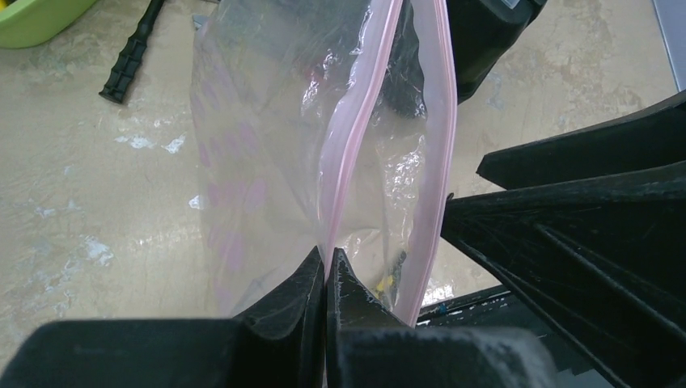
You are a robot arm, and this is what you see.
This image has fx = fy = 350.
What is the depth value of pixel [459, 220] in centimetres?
13.0 cm
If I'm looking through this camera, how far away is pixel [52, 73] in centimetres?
37.2 cm
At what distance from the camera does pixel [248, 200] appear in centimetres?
37.1 cm
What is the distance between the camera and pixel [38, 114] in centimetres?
36.5 cm
